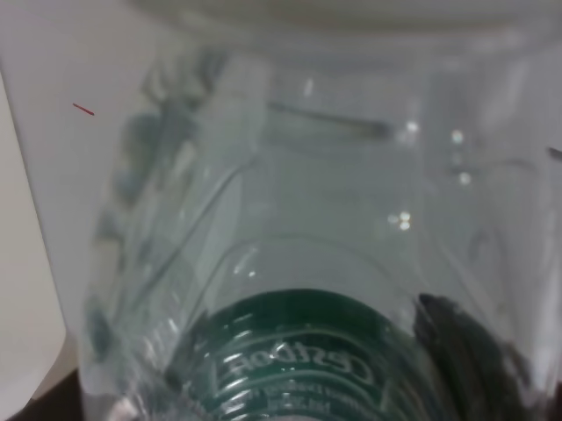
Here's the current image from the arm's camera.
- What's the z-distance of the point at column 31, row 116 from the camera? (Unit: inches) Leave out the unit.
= 11.6
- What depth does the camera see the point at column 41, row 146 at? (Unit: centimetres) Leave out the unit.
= 30.6
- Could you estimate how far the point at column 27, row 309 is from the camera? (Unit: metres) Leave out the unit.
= 0.387
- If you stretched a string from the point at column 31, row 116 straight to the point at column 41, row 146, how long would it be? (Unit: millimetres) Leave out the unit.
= 19
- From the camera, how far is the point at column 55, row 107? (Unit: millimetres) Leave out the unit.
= 286
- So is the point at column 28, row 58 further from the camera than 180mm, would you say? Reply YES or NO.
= YES.
